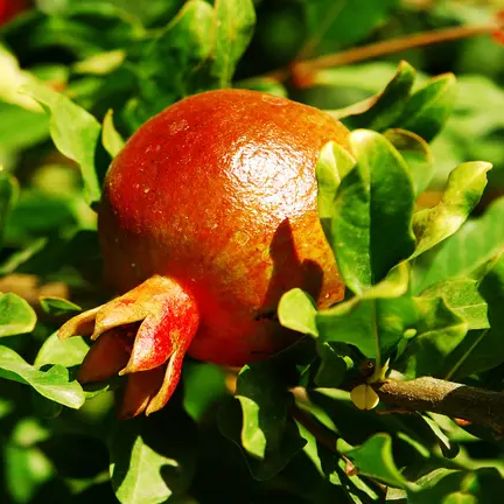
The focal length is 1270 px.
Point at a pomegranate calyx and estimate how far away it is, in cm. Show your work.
Location: (139, 342)
Edges: (120, 415), (174, 280)
Size in the image = √((174 − 120)² + (415 − 280)²) = 145 px
Actual size ≈ 4.1 cm
Depth = focal length × actual size ÷ size in the image = 1270 × 4.1 ÷ 145 = 35.9 cm
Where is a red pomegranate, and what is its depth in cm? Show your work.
Location: (208, 239)
Edges: (121, 414), (282, 99)
Size in the image = √((282 − 121)² + (414 − 99)²) = 354 px
Actual size ≈ 10.0 cm
Depth = focal length × actual size ÷ size in the image = 1270 × 10.0 ÷ 354 = 35.9 cm
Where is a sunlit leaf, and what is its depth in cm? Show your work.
Location: (372, 212)
Edges: (361, 293), (379, 134)
Size in the image = √((379 − 361)² + (293 − 134)²) = 160 px
Actual size ≈ 4.3 cm
Depth = focal length × actual size ÷ size in the image = 1270 × 4.3 ÷ 160 = 34.1 cm
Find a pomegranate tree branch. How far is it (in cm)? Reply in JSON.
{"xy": [461, 403], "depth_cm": 34.7}
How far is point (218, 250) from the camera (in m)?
0.352
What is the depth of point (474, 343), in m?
0.372
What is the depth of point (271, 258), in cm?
35.3
